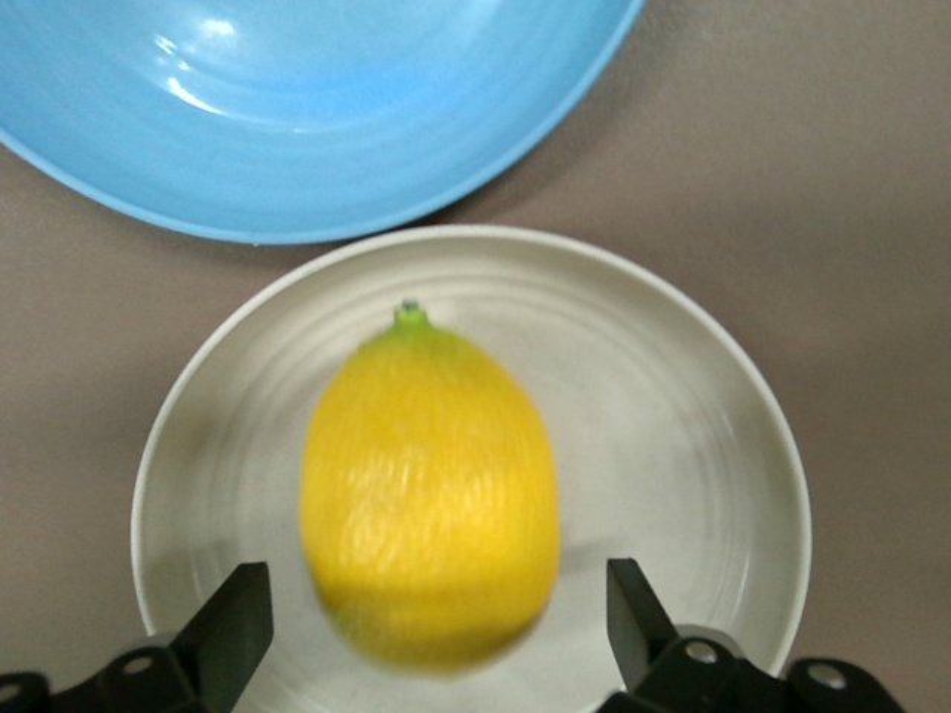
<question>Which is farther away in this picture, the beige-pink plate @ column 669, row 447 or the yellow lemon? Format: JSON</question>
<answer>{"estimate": "beige-pink plate"}</answer>
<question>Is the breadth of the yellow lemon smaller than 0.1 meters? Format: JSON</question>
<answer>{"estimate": true}</answer>
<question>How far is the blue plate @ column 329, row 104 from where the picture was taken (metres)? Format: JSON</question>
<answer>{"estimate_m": 0.148}</answer>
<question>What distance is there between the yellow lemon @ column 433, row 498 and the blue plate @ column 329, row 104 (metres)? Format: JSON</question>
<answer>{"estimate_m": 0.104}</answer>
